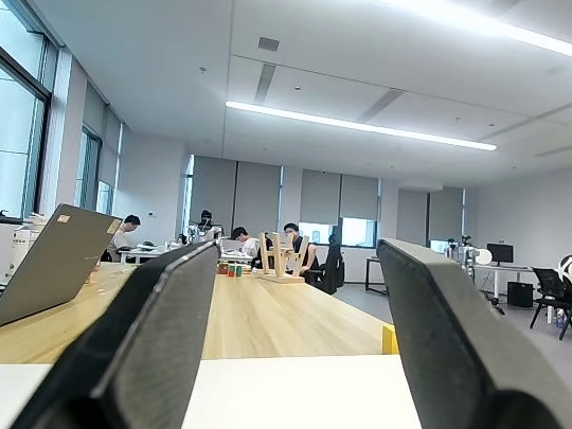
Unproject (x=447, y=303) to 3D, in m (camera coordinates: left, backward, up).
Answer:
(-0.032, -0.063, -0.018)

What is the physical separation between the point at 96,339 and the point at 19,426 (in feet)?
0.051

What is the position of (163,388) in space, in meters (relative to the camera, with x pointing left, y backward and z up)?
(0.025, -0.064, -0.036)

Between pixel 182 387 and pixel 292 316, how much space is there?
82.1 centimetres

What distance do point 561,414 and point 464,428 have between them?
0.016 m

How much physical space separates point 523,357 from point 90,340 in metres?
0.078

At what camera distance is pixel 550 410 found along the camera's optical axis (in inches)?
1.85

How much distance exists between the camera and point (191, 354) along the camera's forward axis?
0.256 ft

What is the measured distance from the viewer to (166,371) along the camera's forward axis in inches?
2.60

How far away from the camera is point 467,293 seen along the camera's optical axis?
0.065 metres

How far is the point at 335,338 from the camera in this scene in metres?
0.685

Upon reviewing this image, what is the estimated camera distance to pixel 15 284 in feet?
1.792

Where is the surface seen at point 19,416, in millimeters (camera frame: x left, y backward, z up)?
(40, -46, -31)

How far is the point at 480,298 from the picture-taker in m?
0.065

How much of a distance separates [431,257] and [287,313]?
866 millimetres

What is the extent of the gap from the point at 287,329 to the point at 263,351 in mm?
160

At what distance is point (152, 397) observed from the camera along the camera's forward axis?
2.39 inches

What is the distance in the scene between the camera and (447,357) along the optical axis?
0.062 m
